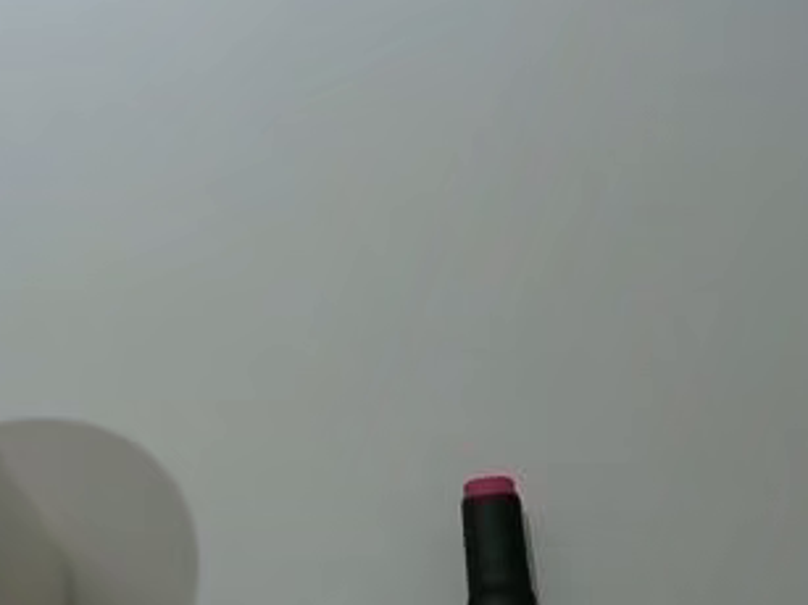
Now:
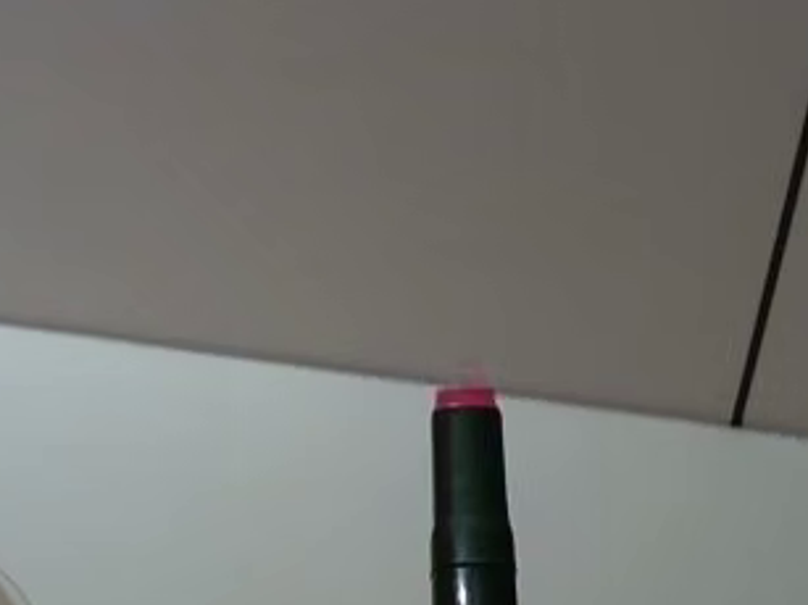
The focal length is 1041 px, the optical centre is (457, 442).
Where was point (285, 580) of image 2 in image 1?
[269, 190]
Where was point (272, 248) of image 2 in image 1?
out of view
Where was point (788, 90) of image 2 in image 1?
out of view
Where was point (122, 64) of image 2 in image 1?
out of view
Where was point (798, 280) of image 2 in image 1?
out of view
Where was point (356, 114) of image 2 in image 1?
out of view
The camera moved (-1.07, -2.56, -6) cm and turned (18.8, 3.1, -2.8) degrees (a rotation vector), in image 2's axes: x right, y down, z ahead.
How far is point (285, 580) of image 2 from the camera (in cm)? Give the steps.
In image 1: (269, 190)
Lens distortion: small
Corrected for the turn = (269, 190) rotated by (-18.8, -3.1, 2.8) degrees = (219, 526)
Shift in x = 219 - 285 = -66 px
Pixels from centre = 219 - 457 = -238 px
Depth = (focal length * move right - pixels from centre * move ahead) / shift = (1041 * (-1.07) - (-238) * (-6)) / (-66) = (-1113.87 - 1428) / (-66) = -2541.87 / (-66) = 38.5 cm
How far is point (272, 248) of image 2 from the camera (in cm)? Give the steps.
In image 1: out of view, so can't triangulate
Depth ≈ 44.4 cm
